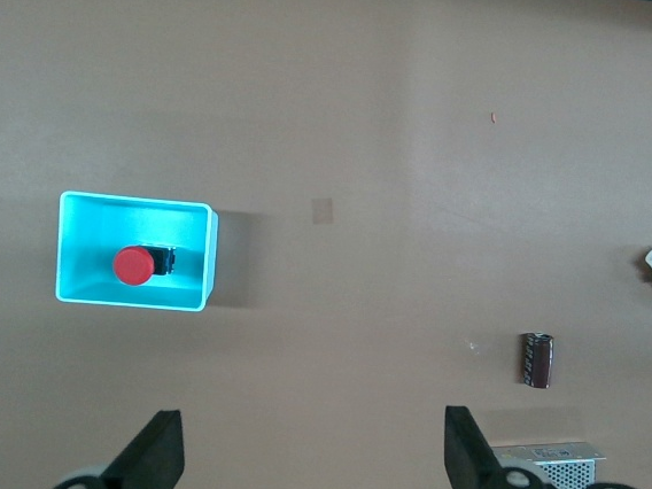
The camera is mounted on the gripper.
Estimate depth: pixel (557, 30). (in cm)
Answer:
51.2 cm.
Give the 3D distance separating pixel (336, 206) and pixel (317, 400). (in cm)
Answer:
23.3 cm.
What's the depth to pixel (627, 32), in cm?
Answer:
51.5 cm.
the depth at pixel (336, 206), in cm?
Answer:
51.7 cm.
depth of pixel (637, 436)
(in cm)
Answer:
55.1 cm.
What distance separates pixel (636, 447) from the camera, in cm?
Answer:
55.2 cm.
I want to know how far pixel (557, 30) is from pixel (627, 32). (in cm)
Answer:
8.7 cm.
